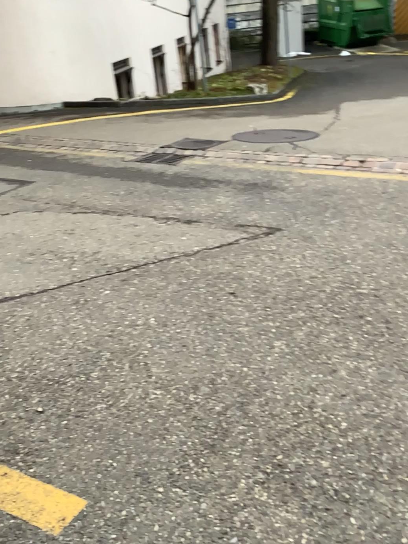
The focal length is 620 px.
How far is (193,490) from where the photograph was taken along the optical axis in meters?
2.05

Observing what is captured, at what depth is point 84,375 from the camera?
270 centimetres

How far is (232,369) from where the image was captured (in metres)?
2.66

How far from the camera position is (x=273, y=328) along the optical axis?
116 inches

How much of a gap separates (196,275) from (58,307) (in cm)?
79

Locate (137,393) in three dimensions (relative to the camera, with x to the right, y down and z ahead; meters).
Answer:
(-0.27, 0.49, 2.56)

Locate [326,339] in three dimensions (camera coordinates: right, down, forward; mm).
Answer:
(555, 309, 2829)

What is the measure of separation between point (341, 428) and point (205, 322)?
3.19 ft

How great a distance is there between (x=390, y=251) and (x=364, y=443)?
1.75 meters

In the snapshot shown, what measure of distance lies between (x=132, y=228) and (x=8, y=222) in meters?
0.96

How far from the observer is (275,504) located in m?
1.96

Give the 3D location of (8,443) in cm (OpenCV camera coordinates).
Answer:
(-72, 63, 233)

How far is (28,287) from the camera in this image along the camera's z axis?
3.56 meters

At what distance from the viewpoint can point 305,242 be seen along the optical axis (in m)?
3.90

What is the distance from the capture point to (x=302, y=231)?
409 centimetres

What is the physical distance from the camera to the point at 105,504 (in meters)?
2.02
